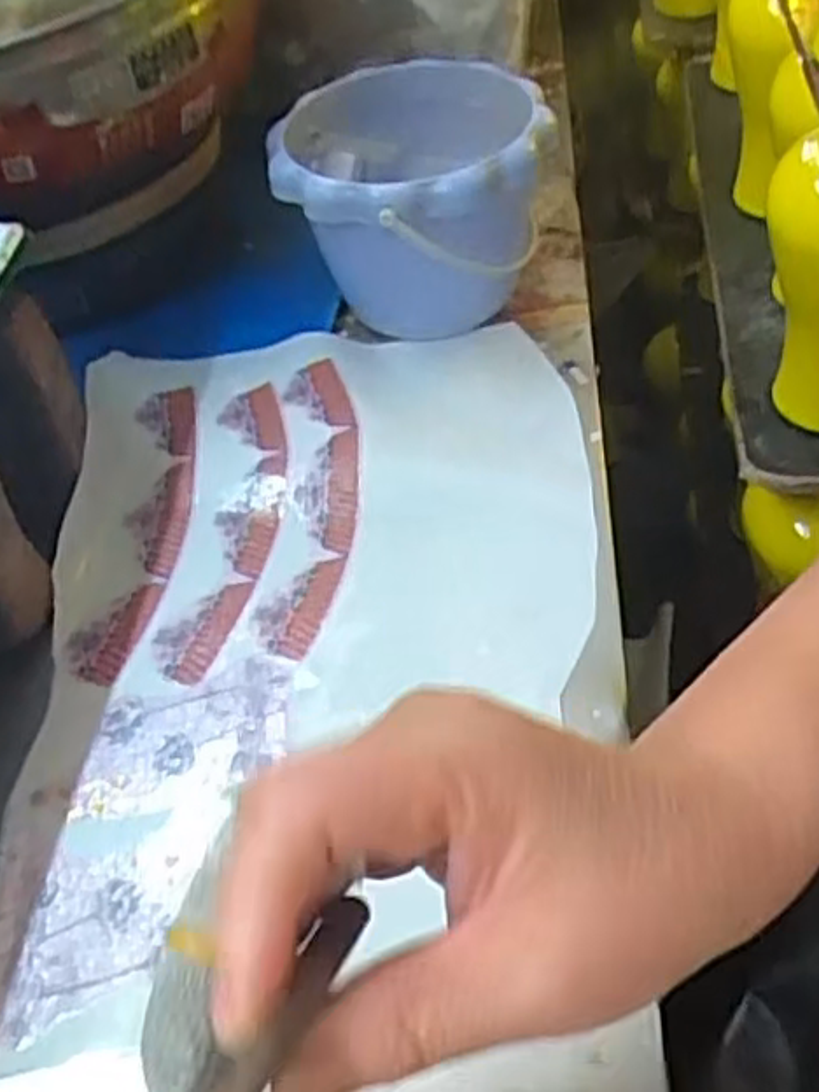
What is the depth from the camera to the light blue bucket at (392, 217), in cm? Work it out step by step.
Opposite edges: (265, 148), (547, 148)
Actual size parallel to the image plane ≈ 16.9 cm
Apparent size = 547 - 265 = 282 px
Focal length ≈ 1090 px
Depth = focal length * actual size / apparent size = 1090 * 16.9 / 282 = 65.3 cm
